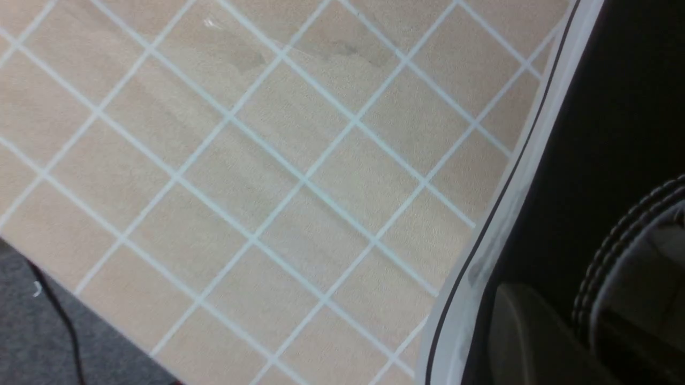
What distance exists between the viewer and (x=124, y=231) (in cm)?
23.9

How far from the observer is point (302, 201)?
0.801ft

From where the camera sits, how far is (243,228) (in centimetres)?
24.3

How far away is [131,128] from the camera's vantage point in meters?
0.236

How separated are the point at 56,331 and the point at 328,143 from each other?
2.088ft

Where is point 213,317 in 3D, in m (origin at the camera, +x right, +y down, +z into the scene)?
(-0.067, 0.060, 0.244)

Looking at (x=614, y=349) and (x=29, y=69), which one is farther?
(x=29, y=69)

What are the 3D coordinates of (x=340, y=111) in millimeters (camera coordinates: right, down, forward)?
(-3, -44, 243)

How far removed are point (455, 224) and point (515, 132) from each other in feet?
0.186

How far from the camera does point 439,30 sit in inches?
9.62

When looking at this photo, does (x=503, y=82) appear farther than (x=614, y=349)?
Yes

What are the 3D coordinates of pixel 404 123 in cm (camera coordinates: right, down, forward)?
(3.0, -3.8, 24.6)

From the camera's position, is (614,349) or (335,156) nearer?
(614,349)

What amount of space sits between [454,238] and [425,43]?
0.101m

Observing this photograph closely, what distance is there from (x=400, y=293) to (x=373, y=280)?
0.016 meters

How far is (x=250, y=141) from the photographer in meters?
0.241

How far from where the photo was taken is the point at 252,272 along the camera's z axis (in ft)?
0.801

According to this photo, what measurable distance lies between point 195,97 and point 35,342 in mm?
634

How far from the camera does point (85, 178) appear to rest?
23.6 cm

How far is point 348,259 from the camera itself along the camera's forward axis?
248 mm

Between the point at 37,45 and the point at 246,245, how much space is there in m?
0.138
